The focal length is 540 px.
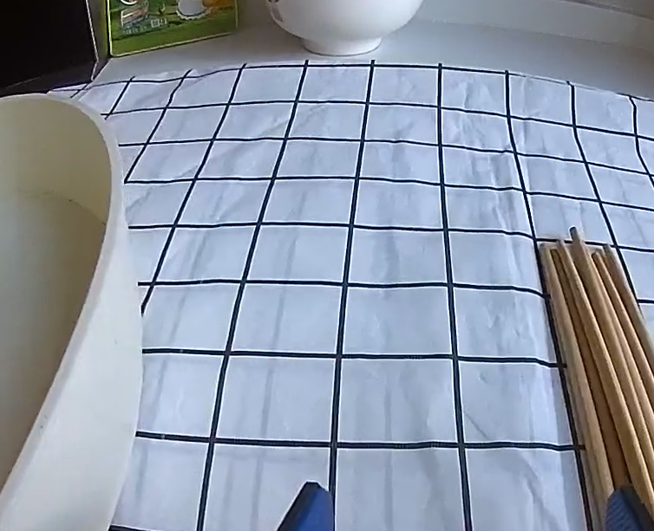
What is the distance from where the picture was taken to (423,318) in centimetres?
22.4

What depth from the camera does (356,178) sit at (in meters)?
0.295

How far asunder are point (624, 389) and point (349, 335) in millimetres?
118

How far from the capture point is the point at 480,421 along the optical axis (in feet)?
0.618

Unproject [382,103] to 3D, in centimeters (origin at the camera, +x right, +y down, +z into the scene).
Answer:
(3.2, -10.9, 34.4)

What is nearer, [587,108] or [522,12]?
[587,108]

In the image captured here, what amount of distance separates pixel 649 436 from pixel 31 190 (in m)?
0.329

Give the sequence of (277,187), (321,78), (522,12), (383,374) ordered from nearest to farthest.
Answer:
(383,374) < (277,187) < (321,78) < (522,12)

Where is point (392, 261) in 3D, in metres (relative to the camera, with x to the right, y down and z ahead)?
(0.031, -0.002, 0.249)

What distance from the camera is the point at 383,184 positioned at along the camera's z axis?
29.0 centimetres

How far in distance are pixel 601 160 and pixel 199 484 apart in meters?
0.300

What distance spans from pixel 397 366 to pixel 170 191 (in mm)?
173

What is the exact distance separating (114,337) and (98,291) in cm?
1.9

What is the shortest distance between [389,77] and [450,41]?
137 mm

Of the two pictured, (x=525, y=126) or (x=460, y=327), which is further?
(x=525, y=126)

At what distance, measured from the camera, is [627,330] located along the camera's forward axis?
0.689ft

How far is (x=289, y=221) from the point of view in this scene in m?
0.272

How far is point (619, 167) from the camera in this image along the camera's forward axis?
12.09 inches

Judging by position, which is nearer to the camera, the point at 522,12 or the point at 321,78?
the point at 321,78

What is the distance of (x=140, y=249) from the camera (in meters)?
0.269

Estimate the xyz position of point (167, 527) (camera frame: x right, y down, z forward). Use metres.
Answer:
(-0.062, 0.088, 0.169)

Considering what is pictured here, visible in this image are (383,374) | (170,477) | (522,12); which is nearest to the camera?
(170,477)

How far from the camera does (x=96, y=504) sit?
0.141 m
